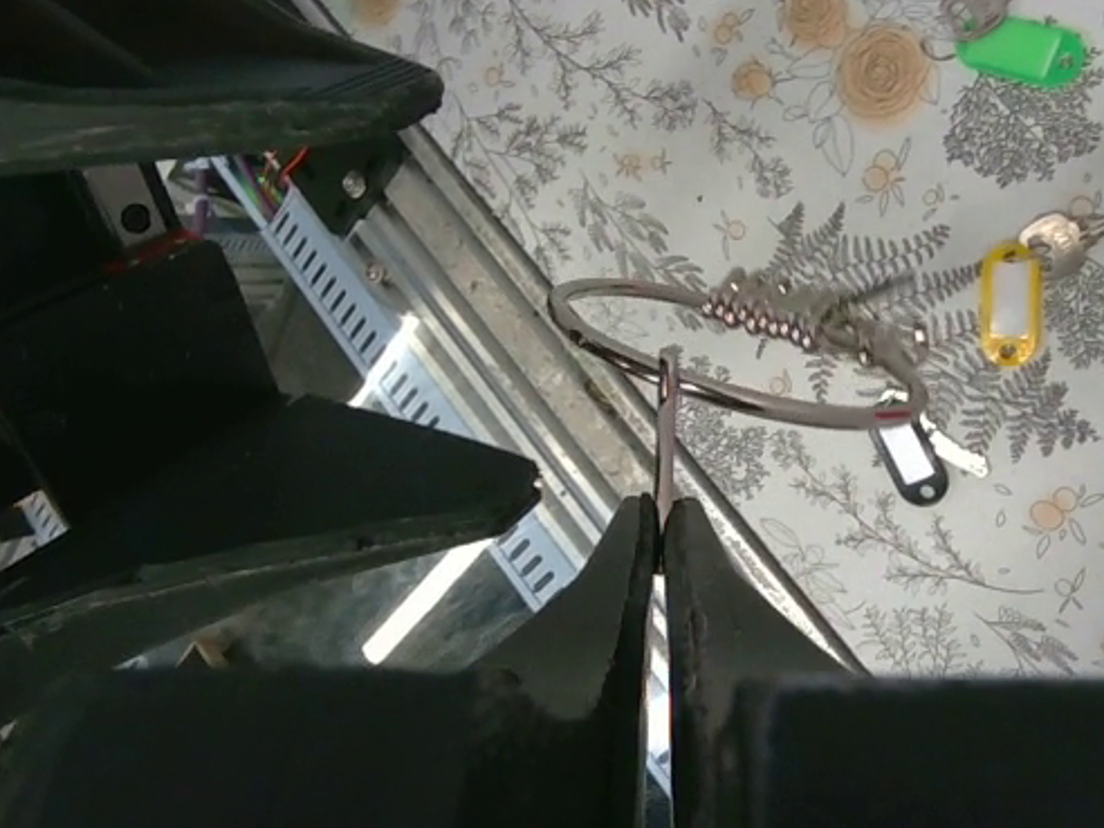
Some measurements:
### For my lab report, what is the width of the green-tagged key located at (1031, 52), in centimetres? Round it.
I'd put it at 2 cm.

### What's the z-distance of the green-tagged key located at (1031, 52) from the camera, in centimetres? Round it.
About 33 cm.

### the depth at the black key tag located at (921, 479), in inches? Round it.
15 in.

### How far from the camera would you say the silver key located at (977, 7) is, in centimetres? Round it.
34 cm, roughly.

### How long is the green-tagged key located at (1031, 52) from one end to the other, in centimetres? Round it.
Maybe 4 cm.

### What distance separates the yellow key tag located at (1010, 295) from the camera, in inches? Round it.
About 14 in.

